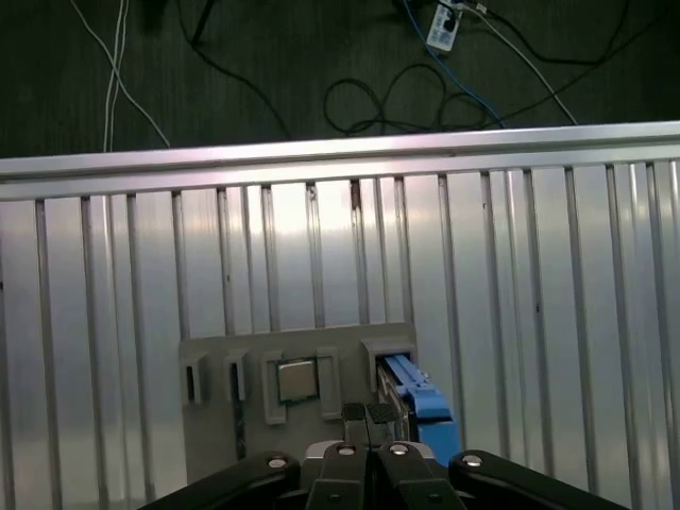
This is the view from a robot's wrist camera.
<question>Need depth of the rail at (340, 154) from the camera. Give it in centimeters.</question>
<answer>38.1 cm</answer>
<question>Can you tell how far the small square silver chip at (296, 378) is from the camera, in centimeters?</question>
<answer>35.7 cm</answer>
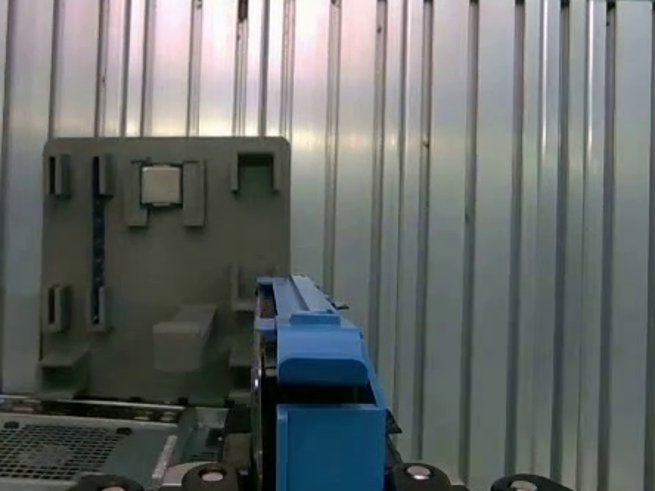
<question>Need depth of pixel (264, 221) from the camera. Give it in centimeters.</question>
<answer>48.9 cm</answer>
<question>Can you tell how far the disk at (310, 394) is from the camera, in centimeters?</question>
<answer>12.1 cm</answer>
